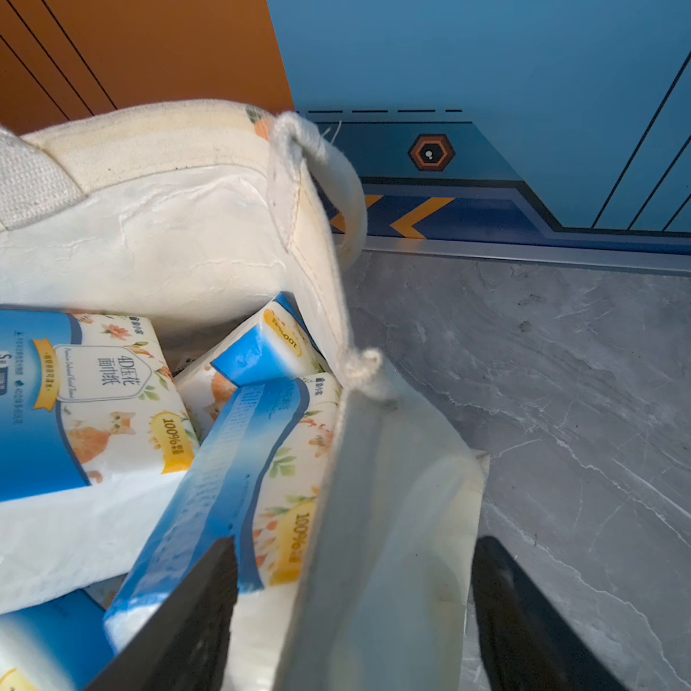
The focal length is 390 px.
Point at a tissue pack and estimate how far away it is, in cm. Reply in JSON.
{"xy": [73, 442], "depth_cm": 16.5}
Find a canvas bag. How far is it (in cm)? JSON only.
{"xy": [154, 212], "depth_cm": 20.1}
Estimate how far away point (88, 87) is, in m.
0.409
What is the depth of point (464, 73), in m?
0.329
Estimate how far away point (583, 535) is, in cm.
33.5
